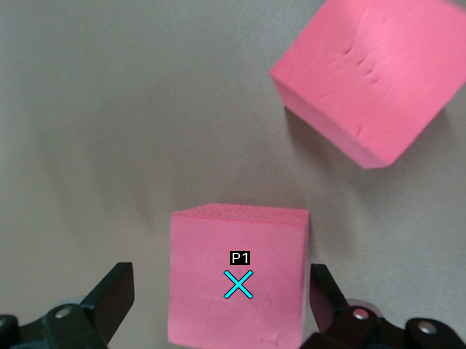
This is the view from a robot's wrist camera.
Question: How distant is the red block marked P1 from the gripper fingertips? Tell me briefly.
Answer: It measures 40 mm.

